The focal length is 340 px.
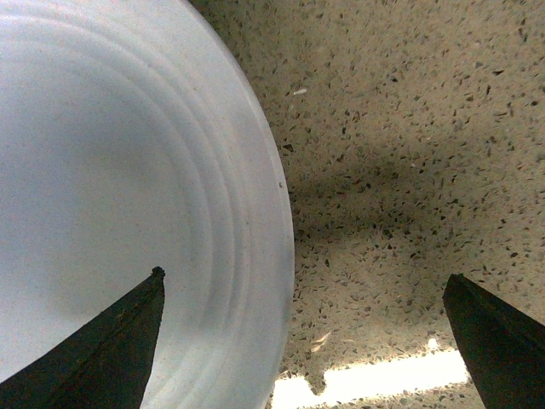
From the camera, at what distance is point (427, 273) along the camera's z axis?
0.124 metres

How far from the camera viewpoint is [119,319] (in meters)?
0.077

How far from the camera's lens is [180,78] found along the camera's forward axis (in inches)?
4.38

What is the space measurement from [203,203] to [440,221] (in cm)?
8.6

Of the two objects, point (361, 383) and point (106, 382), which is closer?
point (106, 382)

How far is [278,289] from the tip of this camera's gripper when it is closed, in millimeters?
7

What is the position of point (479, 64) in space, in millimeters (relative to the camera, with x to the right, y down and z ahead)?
(76, -53, 124)

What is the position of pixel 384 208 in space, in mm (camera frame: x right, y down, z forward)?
(41, 0, 125)

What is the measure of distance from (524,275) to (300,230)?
0.274ft

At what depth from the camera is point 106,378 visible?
72mm

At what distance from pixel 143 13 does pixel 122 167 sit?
52mm

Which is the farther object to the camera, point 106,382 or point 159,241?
point 159,241

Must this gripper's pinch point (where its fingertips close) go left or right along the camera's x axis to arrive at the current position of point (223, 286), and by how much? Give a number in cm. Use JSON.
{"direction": "left", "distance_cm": 2.5}

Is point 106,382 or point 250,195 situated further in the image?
point 250,195

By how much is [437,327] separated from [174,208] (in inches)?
4.13

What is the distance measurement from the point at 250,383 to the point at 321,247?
2.04 inches

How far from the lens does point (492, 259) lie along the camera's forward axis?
123 millimetres

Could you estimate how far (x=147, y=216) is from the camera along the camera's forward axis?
4.82 inches

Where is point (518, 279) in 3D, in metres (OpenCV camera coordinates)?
(0.090, 0.026, 0.123)

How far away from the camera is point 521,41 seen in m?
0.123

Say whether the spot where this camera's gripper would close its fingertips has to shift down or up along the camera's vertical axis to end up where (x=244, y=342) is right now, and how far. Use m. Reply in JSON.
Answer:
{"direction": "down", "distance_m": 0.022}

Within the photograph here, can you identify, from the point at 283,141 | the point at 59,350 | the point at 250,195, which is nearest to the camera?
the point at 59,350

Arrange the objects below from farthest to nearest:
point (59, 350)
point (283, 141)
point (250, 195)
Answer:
point (283, 141), point (250, 195), point (59, 350)

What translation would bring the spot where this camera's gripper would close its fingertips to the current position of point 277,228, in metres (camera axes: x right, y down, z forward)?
(-0.007, -0.016, 0.002)

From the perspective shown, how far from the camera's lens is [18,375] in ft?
0.204

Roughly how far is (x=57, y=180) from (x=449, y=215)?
0.145 meters

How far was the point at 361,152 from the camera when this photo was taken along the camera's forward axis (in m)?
0.126
